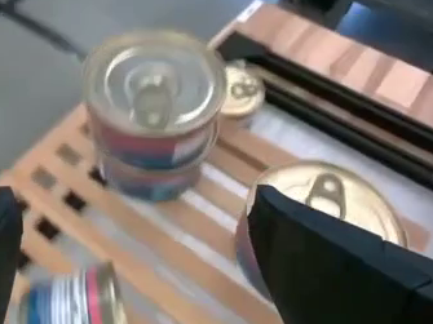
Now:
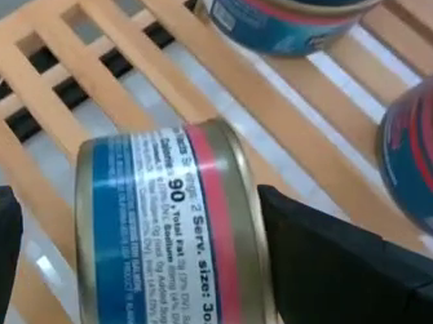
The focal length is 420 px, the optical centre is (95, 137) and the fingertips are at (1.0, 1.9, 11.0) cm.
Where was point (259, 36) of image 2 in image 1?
[140, 191]
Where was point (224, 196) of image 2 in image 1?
[100, 320]
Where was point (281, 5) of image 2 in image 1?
[142, 173]
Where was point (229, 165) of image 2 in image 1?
[105, 298]
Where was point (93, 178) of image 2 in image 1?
[28, 315]
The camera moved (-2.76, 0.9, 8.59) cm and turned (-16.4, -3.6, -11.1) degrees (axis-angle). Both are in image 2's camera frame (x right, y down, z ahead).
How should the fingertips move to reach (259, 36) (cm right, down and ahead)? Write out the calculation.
In image 1: (140, 191)
Lens distortion: small
With the camera's turn undone = (140, 191) rotated by (16.4, 3.6, 11.1) degrees = (167, 81)
Disparity in x = 167 - 259 = -92 px
Pixels from centre = 167 - 95 = 72 px
Depth = (focal length · move right - pixels from centre · move ahead) / disparity = (420 · (-2.76) - 72 · 8.59) / (-92) = (-1159.2 - 618.48) / (-92) = -1777.68 / (-92) = 19.3 cm
Right of the camera = (x - centre x) · depth / focal length = (259 - 95) · 19.3 / 420 = 7.5 cm
Down from the camera = (y - centre y) · depth / focal length = (36 - 137) · 19.3 / 420 = -4.6 cm
From the fingertips = (right, down, depth) - fingertips = (7.5, -4.6, 19.3) - (1.0, 1.9, 11.0) = (6.5, -6.5, 8.3) cm
Between the fingers? no
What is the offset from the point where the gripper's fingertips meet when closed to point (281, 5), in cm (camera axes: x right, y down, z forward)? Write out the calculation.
In image 1: (142, 173)
Lens distortion: small
With the camera's turn undone = (142, 173) rotated by (16.4, 3.6, 11.1) degrees = (174, 63)
Disparity in x = 174 - 281 = -107 px
Pixels from centre = 174 - 95 = 79 px
Depth = (focal length · move right - pixels from centre · move ahead) / disparity = (420 · (-2.76) - 79 · 8.59) / (-107) = (-1159.2 - 678.61) / (-107) = -1837.81 / (-107) = 17.2 cm
Right of the camera = (x - centre x) · depth / focal length = (281 - 95) · 17.2 / 420 = 7.6 cm
Down from the camera = (y - centre y) · depth / focal length = (5 - 137) · 17.2 / 420 = -5.4 cm
From the fingertips = (right, down, depth) - fingertips = (7.6, -5.4, 17.2) - (1.0, 1.9, 11.0) = (6.6, -7.3, 6.2) cm
Between the fingers? no
